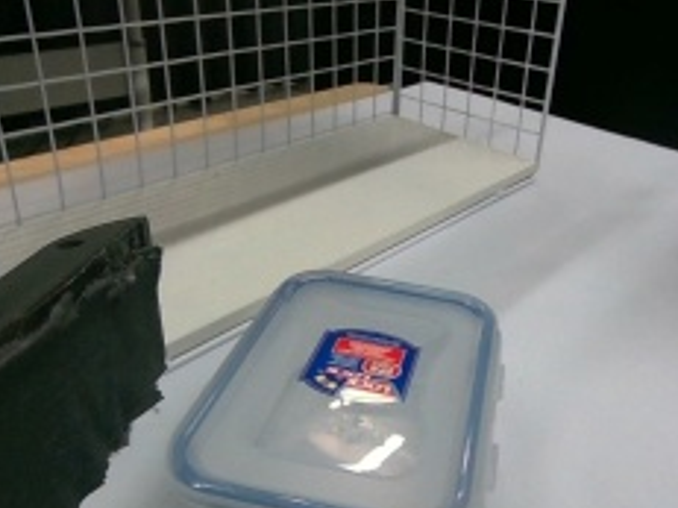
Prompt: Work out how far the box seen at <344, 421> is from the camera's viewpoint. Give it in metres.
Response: about 0.202 m

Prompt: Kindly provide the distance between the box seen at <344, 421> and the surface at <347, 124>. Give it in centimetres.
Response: about 41.3 cm

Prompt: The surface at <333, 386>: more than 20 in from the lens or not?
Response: no

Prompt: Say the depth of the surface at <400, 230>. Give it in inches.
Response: about 15.6 in

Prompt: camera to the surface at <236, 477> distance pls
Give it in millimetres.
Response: about 183 mm

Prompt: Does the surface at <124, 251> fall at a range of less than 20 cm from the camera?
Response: yes

